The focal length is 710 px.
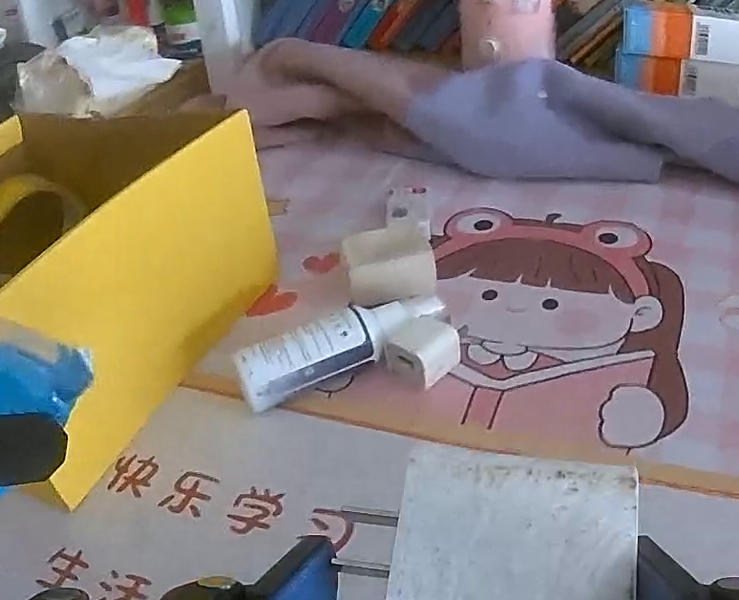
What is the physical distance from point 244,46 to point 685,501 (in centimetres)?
65.5

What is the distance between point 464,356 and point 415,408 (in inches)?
1.77

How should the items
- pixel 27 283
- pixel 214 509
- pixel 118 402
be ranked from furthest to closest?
pixel 118 402 > pixel 214 509 > pixel 27 283

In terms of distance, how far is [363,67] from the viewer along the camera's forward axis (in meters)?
0.58

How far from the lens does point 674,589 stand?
9.4 cm

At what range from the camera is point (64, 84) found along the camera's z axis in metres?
0.59

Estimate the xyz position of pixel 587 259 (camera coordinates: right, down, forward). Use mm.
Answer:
(138, -27, 440)

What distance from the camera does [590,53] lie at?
24.00 inches

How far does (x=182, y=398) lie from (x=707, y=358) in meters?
0.29

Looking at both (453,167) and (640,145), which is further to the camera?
(453,167)

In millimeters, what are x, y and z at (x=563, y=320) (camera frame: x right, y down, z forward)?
(109, 11, 393)

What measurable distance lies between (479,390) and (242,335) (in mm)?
147

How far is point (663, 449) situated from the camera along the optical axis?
30.7 centimetres

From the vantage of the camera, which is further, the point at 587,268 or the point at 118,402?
the point at 587,268

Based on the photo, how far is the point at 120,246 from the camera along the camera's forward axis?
13.11 inches

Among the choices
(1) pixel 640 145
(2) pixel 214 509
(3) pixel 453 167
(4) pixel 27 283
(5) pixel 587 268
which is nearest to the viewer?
(4) pixel 27 283

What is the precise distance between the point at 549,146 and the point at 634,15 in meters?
0.14

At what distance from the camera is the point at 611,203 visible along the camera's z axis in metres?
0.49

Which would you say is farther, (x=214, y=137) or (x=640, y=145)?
(x=640, y=145)

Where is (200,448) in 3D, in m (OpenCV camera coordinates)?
(-0.086, 0.073, 0.349)

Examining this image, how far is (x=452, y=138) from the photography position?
0.53 meters

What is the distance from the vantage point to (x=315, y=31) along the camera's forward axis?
2.431ft
